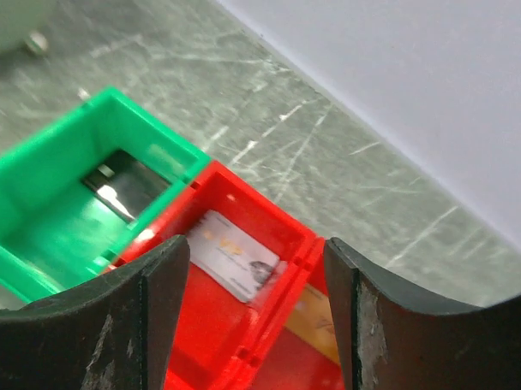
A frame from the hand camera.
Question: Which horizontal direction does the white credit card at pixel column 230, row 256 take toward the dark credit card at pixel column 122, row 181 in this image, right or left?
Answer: left

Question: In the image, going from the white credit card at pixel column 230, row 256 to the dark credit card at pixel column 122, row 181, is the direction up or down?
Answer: up

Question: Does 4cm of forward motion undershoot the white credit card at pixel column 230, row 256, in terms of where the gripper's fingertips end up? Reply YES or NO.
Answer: YES

